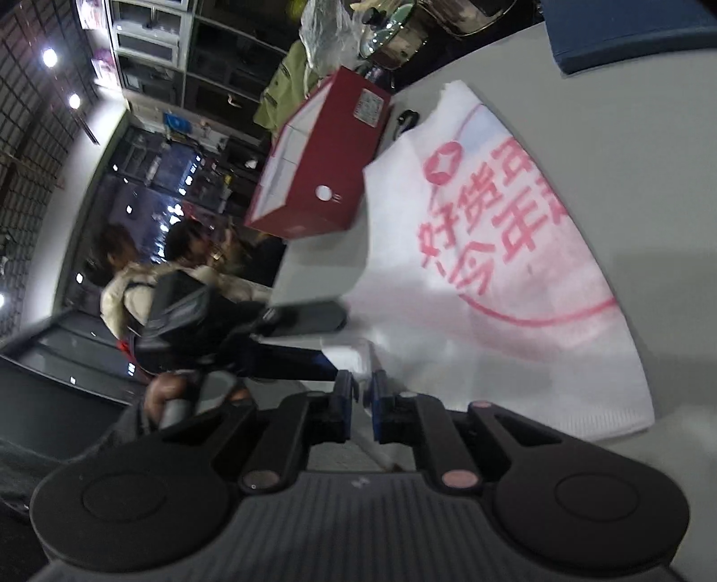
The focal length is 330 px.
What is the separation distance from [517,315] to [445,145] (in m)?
0.211

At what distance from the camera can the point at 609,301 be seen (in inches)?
6.14

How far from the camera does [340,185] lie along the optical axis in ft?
1.456

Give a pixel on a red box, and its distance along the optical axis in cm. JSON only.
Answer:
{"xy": [323, 170], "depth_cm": 42.9}

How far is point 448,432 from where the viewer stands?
77mm

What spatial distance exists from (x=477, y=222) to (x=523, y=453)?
0.234m

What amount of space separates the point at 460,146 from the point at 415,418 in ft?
0.970

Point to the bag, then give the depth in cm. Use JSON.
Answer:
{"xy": [515, 313], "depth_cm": 21.2}

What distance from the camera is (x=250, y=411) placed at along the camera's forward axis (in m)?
0.087

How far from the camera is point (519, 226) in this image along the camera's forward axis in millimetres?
224

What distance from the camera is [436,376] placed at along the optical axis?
0.258 m

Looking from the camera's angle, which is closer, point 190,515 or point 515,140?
point 190,515

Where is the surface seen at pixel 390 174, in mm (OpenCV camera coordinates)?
(34, -172, 392)

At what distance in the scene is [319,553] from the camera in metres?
0.038

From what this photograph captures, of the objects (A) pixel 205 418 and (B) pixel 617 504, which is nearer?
(B) pixel 617 504

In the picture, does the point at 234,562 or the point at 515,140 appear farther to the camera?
the point at 515,140

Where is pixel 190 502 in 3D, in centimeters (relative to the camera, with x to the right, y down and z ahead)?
(-3.0, 3.3, 4.5)

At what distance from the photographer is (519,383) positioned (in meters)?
0.198

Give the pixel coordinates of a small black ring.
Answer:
(405, 117)

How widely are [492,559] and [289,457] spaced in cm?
4.4
